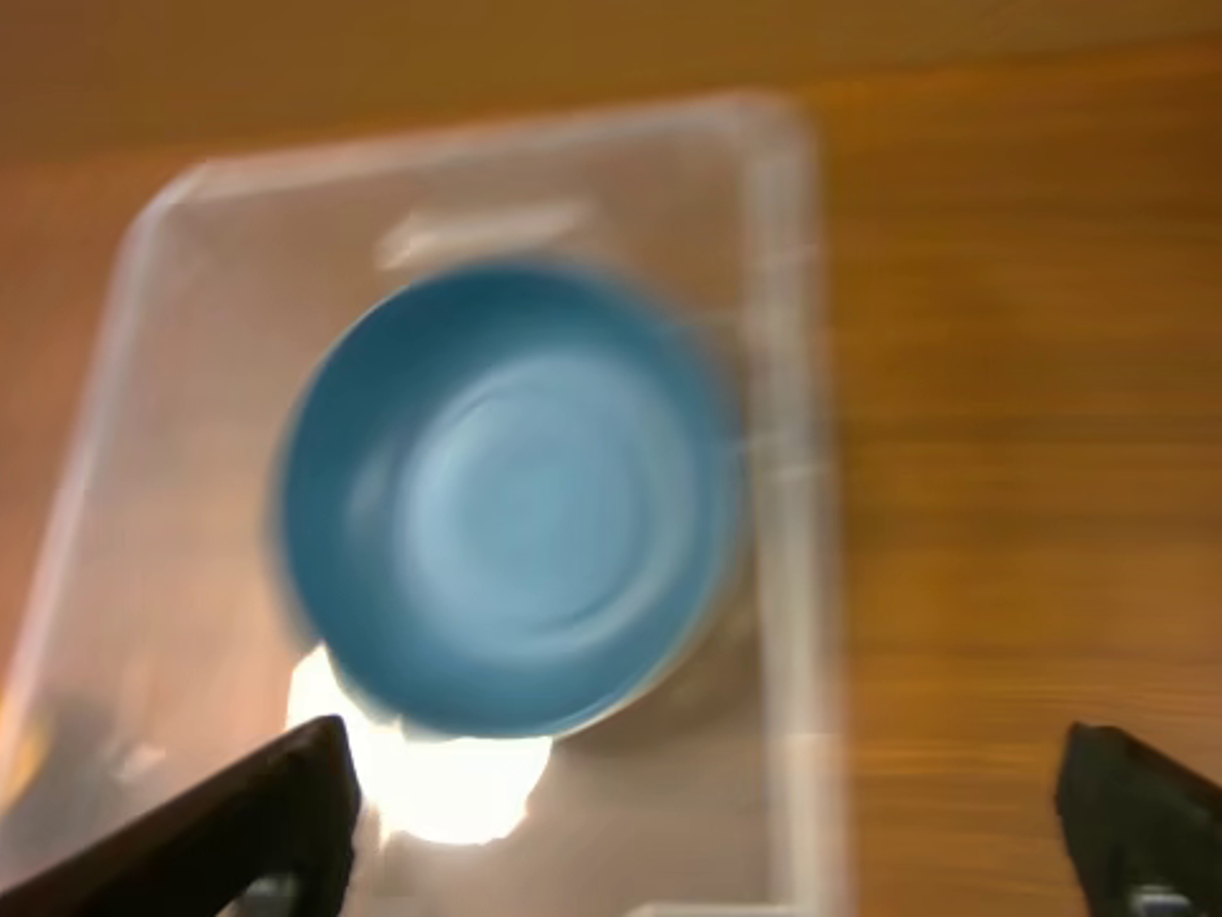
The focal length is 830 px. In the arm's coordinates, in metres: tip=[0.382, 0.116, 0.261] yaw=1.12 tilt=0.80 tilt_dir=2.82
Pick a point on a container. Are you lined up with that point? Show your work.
Container: at (665, 816)
Where the gripper would land, going straight down: (813, 766)
Error right in the picture ≈ -0.062 m
Error up in the picture ≈ -0.020 m
Picture right, in the arm's axes = (cos(yaw), sin(yaw)) = (cos(1.12), sin(1.12)) = (0.436, 0.900)
Picture up, in the arm's axes = (-sin(yaw), cos(yaw)) = (-0.900, 0.436)
Move = error right × picture right + error up × picture up = -0.062 × (0.436, 0.900) + (-0.020) × (-0.900, 0.436) = (-0.009, -0.065) m
Goal = tip + move = (0.382, 0.116) + (-0.009, -0.065) = (0.373, 0.051) m
Length of the move = √((-0.009)² + (-0.065)²) = 0.066 m
Lined up (within 0.02 m)? 0.066 ≥ 0.02, so no
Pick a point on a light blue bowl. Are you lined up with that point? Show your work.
Light blue bowl: at (512, 482)
Where the gripper would land, going straight down: (813, 766)
Error right in the picture ≈ -0.134 m
Error up in the picture ≈ 0.122 m
Picture right, in the arm's axes = (cos(yaw), sin(yaw)) = (cos(1.12), sin(1.12)) = (0.436, 0.900)
Picture up, in the arm's axes = (-sin(yaw), cos(yaw)) = (-0.900, 0.436)
Move = error right × picture right + error up × picture up = -0.134 × (0.436, 0.900) + 0.122 × (-0.900, 0.436) = (-0.168, -0.067) m
Goal = tip + move = (0.382, 0.116) + (-0.168, -0.067) = (0.214, 0.049) m
Length of the move = √((-0.168)² + (-0.067)²) = 0.181 m
Lined up (within 0.02 m)? 0.181 ≥ 0.02, so no
